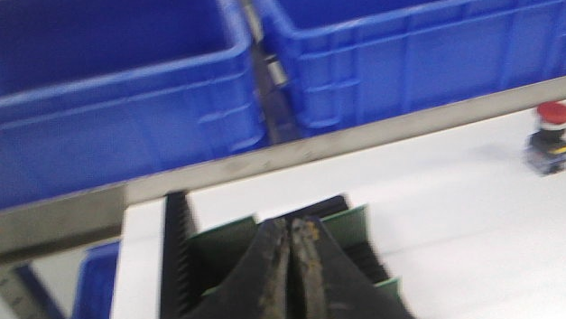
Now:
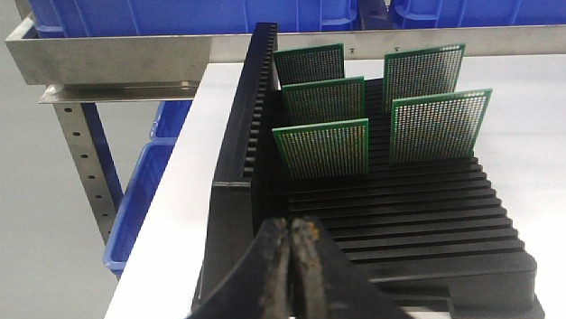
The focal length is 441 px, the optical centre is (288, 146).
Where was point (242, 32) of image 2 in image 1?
[155, 172]
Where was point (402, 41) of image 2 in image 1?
[312, 146]
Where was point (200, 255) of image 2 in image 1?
out of view
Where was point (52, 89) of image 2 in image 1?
out of view
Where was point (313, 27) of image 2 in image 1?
[225, 151]
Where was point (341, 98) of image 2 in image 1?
hidden
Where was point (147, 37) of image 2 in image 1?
[57, 198]
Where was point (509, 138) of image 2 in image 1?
[422, 251]
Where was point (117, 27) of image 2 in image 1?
[23, 194]
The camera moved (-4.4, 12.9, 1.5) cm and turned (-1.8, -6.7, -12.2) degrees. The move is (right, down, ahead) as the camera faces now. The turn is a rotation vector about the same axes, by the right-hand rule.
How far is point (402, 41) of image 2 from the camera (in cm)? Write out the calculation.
In image 1: (312, 146)
Lens distortion: small
Without the rotation = (312, 146) rotated by (1.8, 6.7, 12.2) degrees = (365, 143)
Disparity in y = 143 - 41 = 102 px
Pixels from centre = 143 - 146 = -3 px
Depth = (focal length · move down - pixels from centre · move ahead) / disparity = (441 · 12.9 - (-3) · 1.5) / 102 = (5688.9 - (-4.5)) / 102 = 5693.4 / 102 = 55.8 cm
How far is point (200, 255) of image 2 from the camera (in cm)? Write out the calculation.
In image 1: out of view, so can't triangulate
Depth by eye ≈ 30.8 cm
